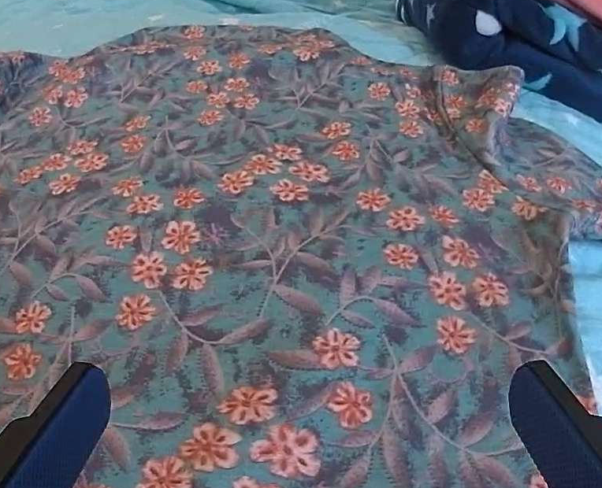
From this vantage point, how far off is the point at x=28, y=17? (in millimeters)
about 631 millimeters
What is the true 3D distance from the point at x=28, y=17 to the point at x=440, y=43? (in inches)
about 25.1 inches
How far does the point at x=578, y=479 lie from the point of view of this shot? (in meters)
about 0.071 meters
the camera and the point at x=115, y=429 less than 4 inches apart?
no
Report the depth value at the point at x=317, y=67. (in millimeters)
about 360 millimeters
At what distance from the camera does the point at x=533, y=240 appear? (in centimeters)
about 23.7 centimeters
